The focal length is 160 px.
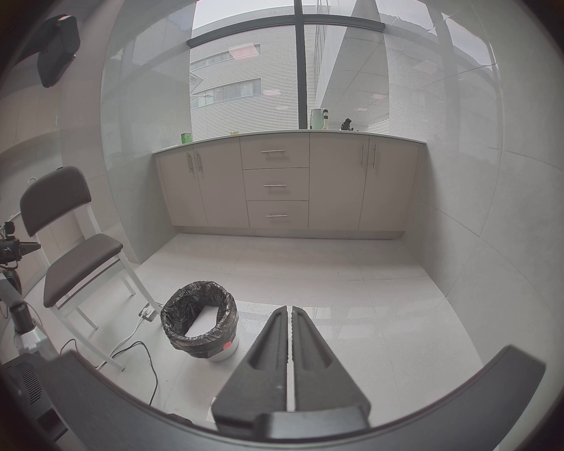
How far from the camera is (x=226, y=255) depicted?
1105mm

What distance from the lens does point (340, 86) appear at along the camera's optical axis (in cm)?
106.9

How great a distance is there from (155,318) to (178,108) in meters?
1.747

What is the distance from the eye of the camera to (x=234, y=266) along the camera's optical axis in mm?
995

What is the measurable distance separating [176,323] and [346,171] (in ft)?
3.723

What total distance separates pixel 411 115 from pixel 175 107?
2016 millimetres

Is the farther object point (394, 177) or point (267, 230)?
point (267, 230)

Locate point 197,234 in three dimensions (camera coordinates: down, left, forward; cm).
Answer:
(8.5, 80.1, 140.0)

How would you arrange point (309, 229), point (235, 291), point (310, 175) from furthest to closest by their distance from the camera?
point (309, 229)
point (310, 175)
point (235, 291)

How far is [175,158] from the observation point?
1042 millimetres

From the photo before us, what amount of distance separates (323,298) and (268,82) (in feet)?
5.825

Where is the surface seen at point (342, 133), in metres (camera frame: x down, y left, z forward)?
(-0.550, -0.363, 0.837)

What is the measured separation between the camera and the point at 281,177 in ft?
3.350

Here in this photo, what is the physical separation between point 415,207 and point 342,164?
0.626 m

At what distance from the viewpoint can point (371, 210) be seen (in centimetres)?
102.2

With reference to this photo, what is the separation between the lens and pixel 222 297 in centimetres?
49.6

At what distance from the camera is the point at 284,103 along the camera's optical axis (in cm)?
124.8

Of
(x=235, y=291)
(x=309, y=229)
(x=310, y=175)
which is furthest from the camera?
(x=309, y=229)

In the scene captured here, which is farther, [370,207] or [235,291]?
[370,207]

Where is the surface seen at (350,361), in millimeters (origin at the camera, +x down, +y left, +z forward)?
(508, -253, 448)

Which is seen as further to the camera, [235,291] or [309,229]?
[309,229]

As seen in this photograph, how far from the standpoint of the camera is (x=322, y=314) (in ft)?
2.164

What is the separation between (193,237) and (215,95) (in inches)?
57.26
